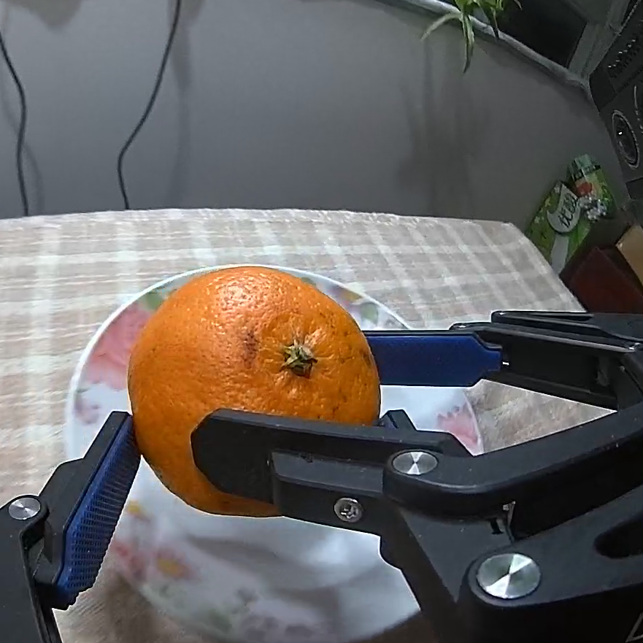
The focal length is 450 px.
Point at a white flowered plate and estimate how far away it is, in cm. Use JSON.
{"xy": [257, 582], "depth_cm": 13.7}
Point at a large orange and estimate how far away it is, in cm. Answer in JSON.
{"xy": [240, 338], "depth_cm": 10.2}
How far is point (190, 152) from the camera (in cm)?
47.3
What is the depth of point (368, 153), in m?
0.55
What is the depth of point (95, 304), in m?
0.23
